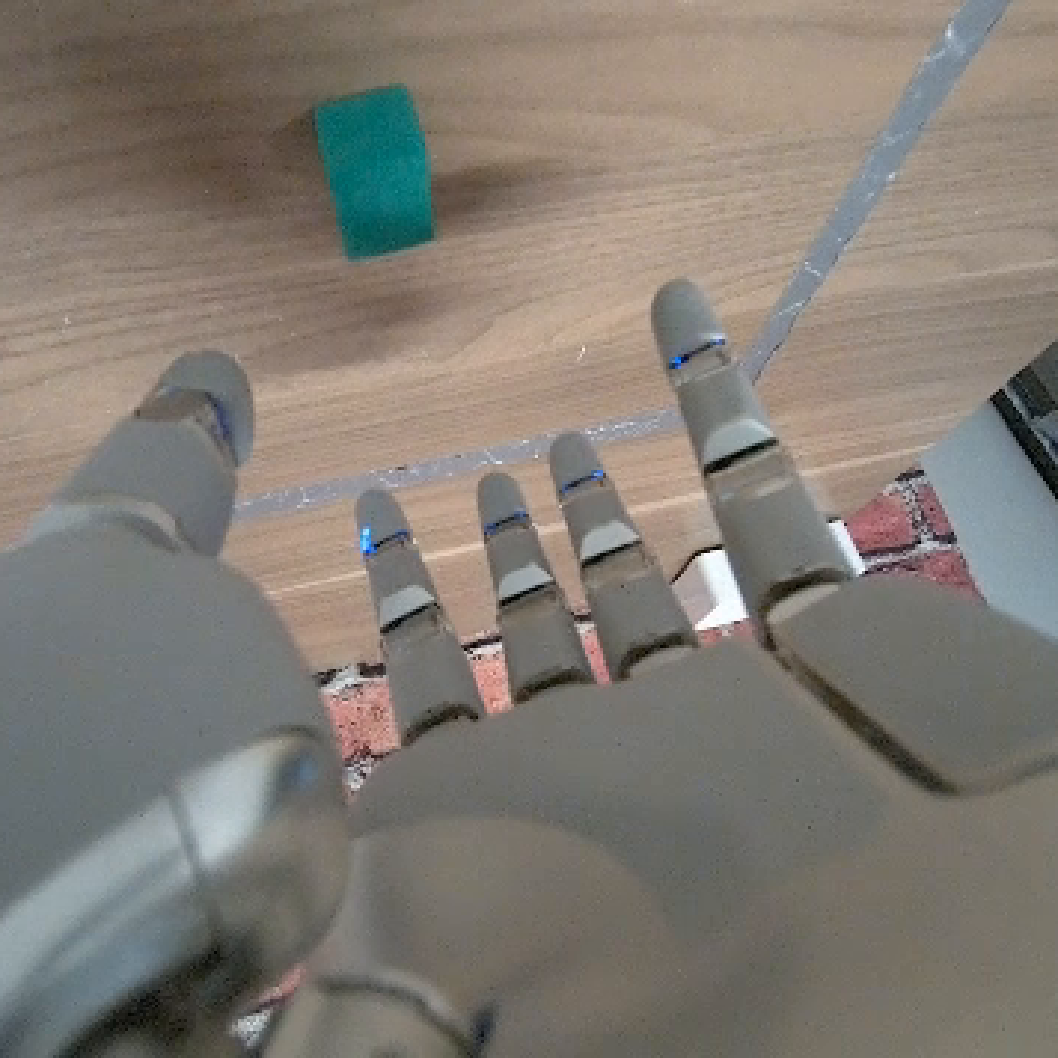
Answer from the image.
- Compute the depth of the block in camera coordinates. [centimetres] No need to be exact.
- Around 16 cm
- Is the block's width under 5 cm? Return a boolean.
- True
